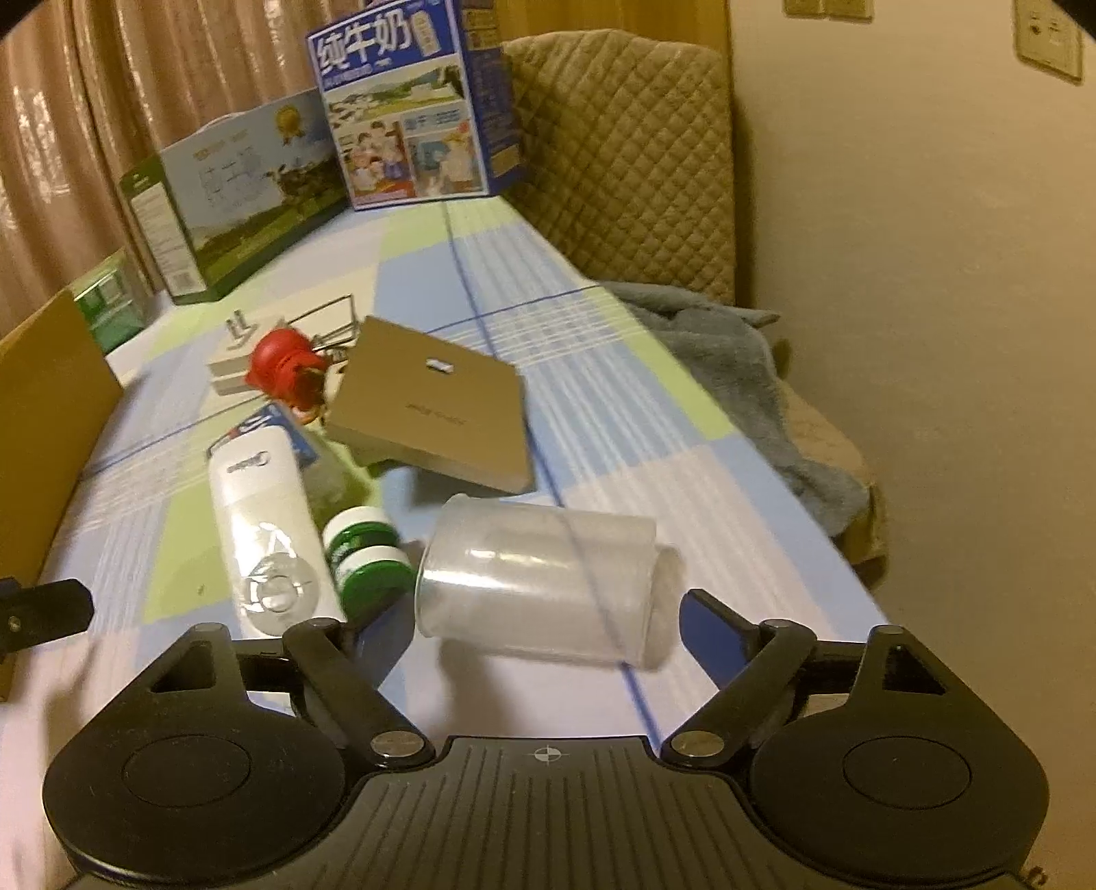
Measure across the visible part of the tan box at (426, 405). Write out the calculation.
Real size ≈ 9.0 cm
Edge pixels: (343, 379), (526, 438)
Size in the image = sqrt((526 - 343)^2 + (438 - 379)^2) = 192 px
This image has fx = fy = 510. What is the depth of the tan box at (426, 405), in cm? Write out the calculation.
Depth = focal length * real size / size in the image = 510 * 9.0 / 192 = 23.9 cm
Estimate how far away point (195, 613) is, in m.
0.200
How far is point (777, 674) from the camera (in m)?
0.073
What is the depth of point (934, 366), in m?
0.531
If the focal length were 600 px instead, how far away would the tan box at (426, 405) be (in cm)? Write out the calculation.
Depth = focal length * real size / size in the image = 600 * 9.0 / 192 = 28.1 cm
